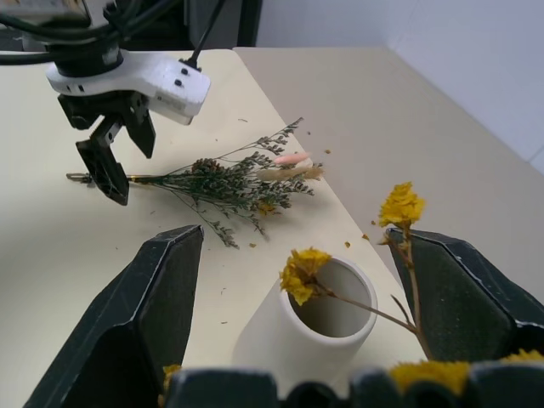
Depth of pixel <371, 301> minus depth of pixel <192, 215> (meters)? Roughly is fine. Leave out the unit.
-0.17
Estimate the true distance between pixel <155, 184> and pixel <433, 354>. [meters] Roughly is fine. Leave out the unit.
0.35
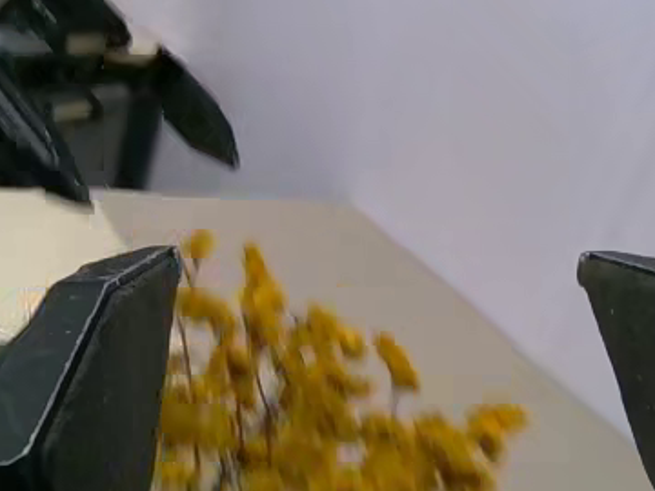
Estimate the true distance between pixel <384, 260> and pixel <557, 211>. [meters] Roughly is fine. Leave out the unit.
0.24
